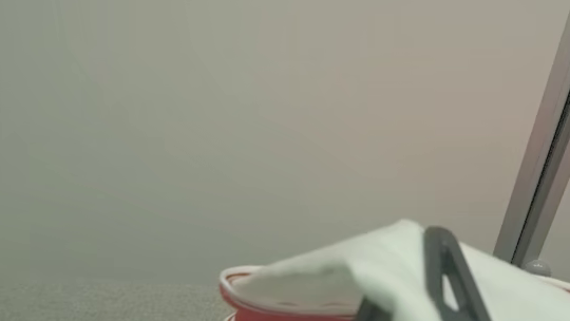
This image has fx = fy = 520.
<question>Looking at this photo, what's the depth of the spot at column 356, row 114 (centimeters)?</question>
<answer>roughly 55.0 cm</answer>
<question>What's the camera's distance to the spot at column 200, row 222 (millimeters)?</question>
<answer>roughly 623 mm</answer>
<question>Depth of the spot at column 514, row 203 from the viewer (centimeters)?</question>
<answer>roughly 56.5 cm</answer>
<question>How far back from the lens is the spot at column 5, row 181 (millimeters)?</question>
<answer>roughly 631 mm</answer>
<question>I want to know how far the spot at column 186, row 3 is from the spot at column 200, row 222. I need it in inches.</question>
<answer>roughly 9.1 in</answer>
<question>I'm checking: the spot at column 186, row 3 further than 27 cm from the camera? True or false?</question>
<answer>true</answer>
